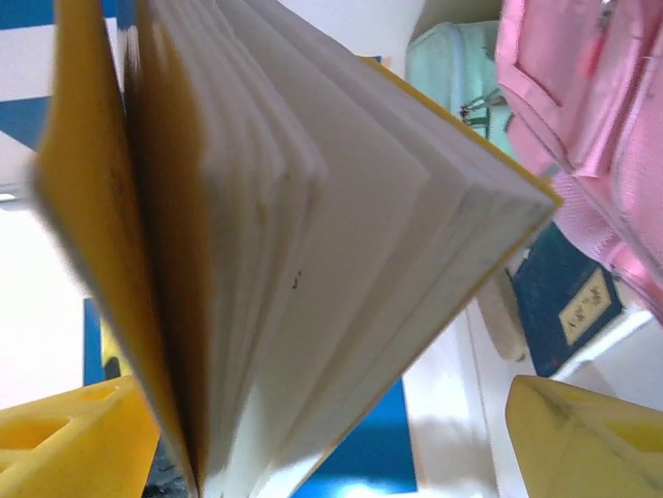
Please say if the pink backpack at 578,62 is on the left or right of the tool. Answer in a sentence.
Relative to my fingers, the pink backpack at 578,62 is on my right.
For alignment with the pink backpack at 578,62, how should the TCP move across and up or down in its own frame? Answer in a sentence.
To line the gripper up with the pink backpack at 578,62 in its own frame, it should move 14.7 cm right and 6.4 cm up.
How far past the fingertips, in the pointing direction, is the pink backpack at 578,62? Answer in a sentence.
The fingertips would draw even with the pink backpack at 578,62 after a forward move of 19.9 cm.
